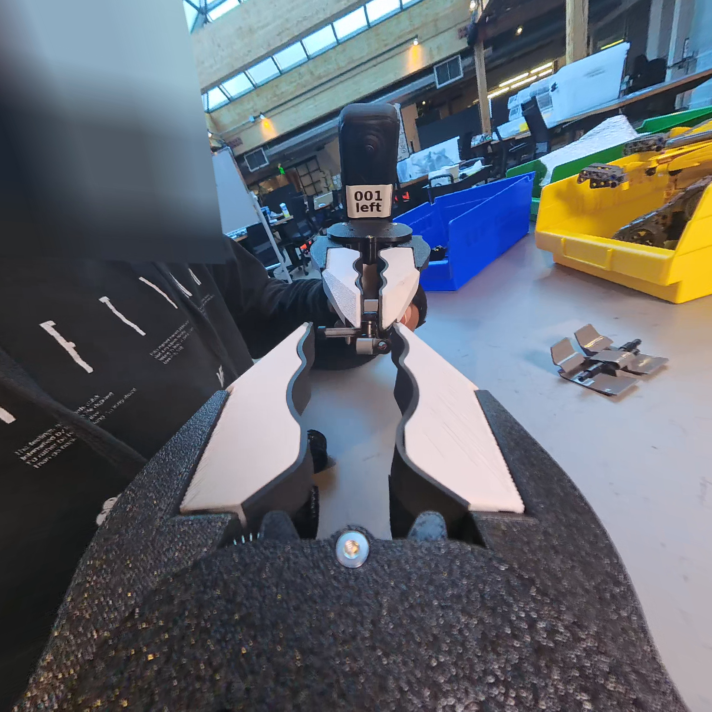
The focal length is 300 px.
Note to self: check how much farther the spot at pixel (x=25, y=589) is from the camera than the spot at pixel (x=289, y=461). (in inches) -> Seen from the camera, the spot at pixel (x=25, y=589) lies further off than the spot at pixel (x=289, y=461) by about 2.7 inches.
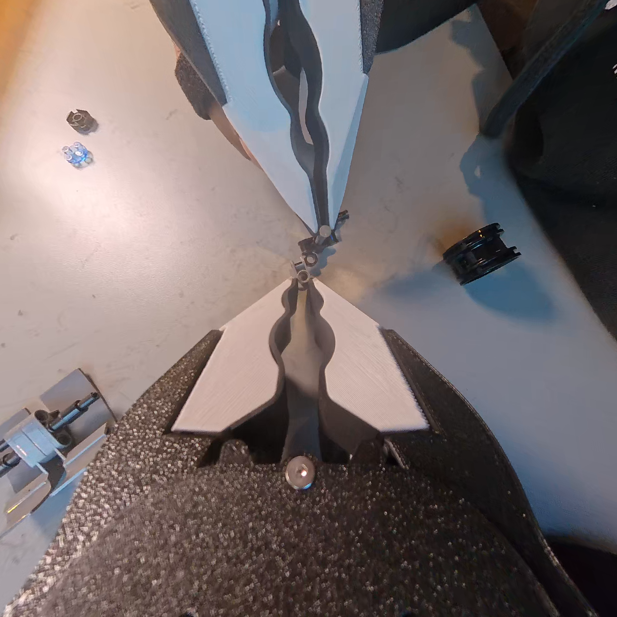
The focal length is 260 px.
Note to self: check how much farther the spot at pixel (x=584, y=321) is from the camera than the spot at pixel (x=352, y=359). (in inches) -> Seen from the camera, the spot at pixel (x=584, y=321) lies further off than the spot at pixel (x=352, y=359) by about 2.5 inches.
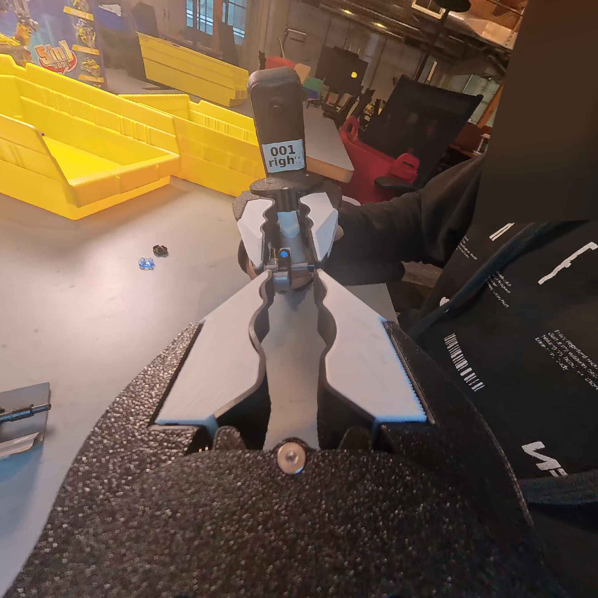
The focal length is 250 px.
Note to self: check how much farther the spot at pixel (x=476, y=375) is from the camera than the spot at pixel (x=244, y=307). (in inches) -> Seen from the camera, the spot at pixel (x=476, y=375) lies further off than the spot at pixel (x=244, y=307) by about 3.6 inches.
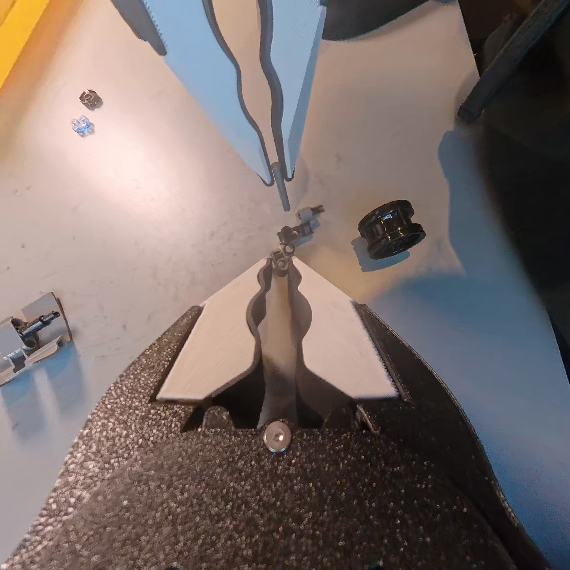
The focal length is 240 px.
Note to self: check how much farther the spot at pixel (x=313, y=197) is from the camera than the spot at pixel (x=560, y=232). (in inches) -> Seen from the camera, the spot at pixel (x=313, y=197) lies further off than the spot at pixel (x=560, y=232) by about 2.1 inches.
